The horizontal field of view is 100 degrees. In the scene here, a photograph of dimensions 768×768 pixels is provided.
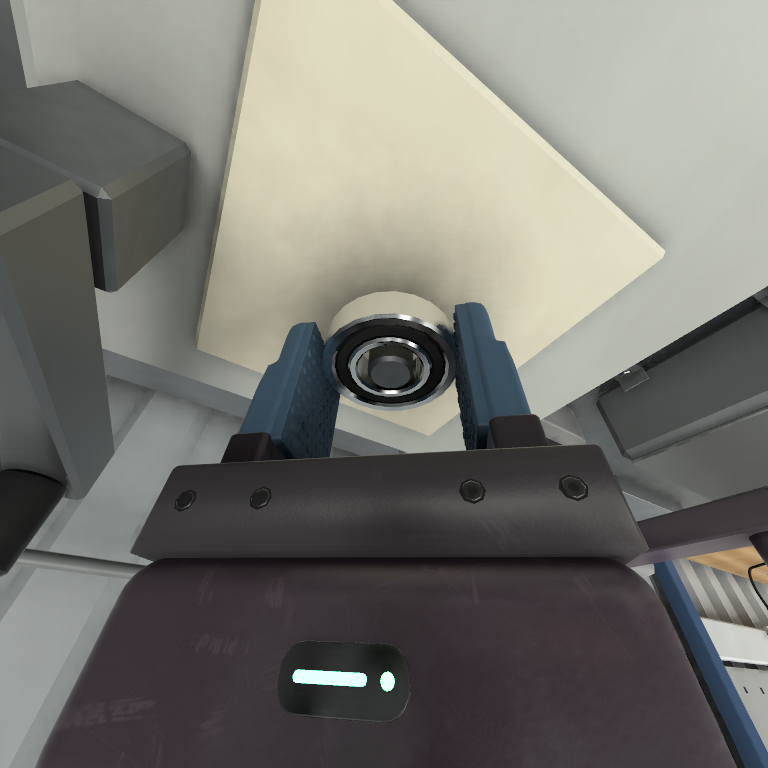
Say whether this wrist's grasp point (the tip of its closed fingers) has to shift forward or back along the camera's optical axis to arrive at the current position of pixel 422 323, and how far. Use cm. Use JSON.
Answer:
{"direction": "back", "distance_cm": 2.5}

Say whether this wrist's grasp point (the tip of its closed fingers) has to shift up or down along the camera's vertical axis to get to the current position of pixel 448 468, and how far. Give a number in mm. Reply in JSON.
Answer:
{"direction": "down", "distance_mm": 31}

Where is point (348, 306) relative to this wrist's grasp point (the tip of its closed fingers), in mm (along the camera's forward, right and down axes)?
(-15, -16, -14)

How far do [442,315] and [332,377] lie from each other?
0.048 meters

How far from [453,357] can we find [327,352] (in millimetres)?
46

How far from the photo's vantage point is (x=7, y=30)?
0.579 feet

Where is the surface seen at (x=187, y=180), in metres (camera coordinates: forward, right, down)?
(0.118, -0.073, -0.075)

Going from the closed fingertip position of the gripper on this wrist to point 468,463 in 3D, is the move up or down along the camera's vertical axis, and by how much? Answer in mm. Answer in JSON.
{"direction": "down", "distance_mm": 30}

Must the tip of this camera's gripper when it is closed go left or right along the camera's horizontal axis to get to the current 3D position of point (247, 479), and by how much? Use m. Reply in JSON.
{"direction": "left", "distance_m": 0.033}

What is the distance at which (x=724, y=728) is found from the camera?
0.607 m

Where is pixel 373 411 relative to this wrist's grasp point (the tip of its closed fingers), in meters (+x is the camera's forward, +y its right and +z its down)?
(0.080, -0.010, 0.032)

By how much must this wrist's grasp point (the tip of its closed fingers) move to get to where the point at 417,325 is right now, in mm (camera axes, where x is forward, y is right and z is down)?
(-25, 8, -6)

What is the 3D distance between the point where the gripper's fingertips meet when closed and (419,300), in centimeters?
2.6

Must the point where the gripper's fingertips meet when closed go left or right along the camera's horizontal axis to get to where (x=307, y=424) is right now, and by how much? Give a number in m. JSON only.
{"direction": "left", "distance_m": 0.028}

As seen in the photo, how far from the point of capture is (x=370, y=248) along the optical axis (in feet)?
0.423

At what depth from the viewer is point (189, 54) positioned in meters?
0.095

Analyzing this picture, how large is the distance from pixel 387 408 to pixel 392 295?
5.1cm

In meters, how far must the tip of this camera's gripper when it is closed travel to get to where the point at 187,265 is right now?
0.103

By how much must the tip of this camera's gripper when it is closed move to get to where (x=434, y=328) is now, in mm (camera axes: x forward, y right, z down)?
(-24, 14, -5)

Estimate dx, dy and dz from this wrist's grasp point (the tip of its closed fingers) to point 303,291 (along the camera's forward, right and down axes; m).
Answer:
(0.015, -0.039, -0.028)
